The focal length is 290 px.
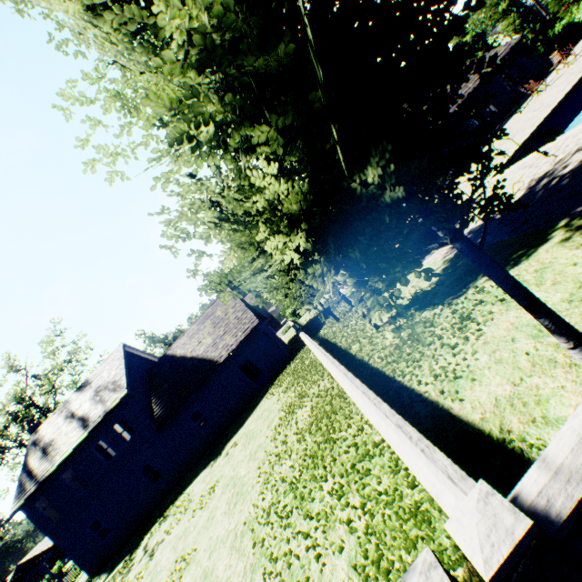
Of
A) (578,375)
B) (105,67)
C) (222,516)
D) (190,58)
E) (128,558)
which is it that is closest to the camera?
(190,58)

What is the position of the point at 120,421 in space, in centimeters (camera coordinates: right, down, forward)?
(-1242, 951, 2120)

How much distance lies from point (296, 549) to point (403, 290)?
855 cm

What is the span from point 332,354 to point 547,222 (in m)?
8.33

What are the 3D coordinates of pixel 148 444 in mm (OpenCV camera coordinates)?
(-10171, 10951, 20797)

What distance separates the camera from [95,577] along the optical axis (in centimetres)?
1862

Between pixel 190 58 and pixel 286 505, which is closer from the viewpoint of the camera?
pixel 190 58

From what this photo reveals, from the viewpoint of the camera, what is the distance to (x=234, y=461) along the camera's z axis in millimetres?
12367

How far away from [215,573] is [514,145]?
19.4 metres

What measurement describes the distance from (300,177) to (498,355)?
158 inches

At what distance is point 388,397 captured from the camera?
6.02 metres

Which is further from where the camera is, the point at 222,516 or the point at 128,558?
the point at 128,558

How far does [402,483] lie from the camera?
13.4 ft

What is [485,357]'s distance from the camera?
4.67 m

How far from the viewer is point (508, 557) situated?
173 centimetres

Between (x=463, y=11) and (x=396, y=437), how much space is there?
3880mm

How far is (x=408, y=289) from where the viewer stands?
10.5 metres

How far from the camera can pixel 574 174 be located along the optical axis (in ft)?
22.4

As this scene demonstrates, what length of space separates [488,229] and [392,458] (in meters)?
7.31

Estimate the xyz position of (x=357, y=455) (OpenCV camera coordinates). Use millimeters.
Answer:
(1237, 3038, 5387)

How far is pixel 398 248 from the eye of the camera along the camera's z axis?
8.47ft

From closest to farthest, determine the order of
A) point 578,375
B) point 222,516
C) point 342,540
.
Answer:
point 578,375, point 342,540, point 222,516

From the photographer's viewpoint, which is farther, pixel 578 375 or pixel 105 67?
pixel 578 375
